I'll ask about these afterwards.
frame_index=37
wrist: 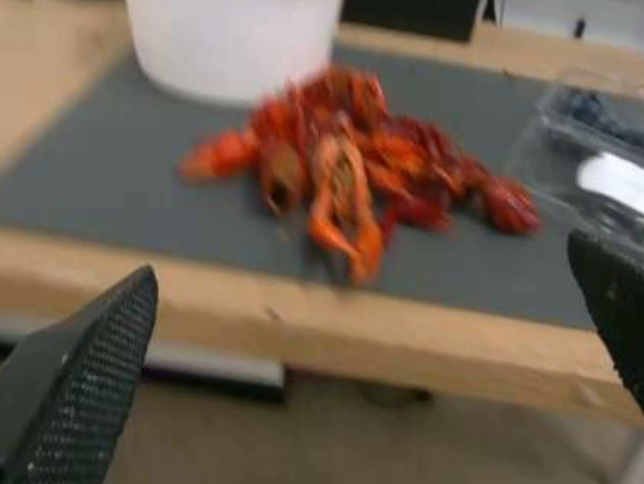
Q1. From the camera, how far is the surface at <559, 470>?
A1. It's about 120.6 centimeters away.

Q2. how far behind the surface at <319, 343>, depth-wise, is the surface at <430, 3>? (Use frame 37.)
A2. 41.0 centimeters more distance.

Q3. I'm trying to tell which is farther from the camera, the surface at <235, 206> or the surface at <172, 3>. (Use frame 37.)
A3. The surface at <172, 3> is more distant.

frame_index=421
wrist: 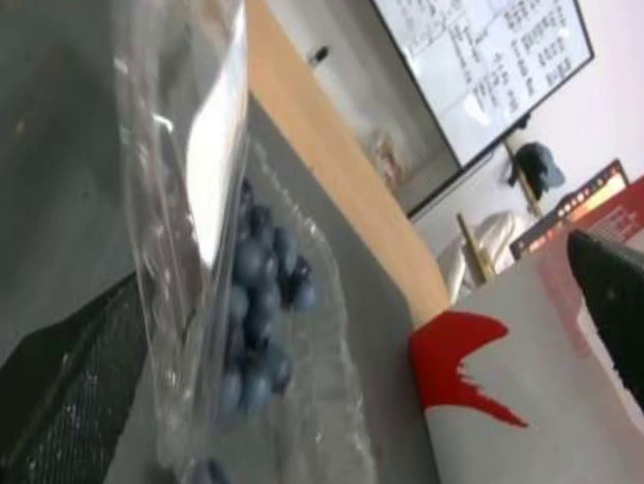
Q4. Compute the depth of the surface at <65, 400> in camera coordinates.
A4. Somewhere near 7.9 centimeters.

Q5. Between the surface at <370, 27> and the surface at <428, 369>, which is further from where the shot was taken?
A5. The farther one is the surface at <370, 27>.

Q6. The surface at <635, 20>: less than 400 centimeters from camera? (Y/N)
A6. Y

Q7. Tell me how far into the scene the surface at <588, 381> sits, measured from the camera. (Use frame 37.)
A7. Looks like 25.9 centimeters.

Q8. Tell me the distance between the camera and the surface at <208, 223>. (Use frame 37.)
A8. I'd say 30.9 centimeters.

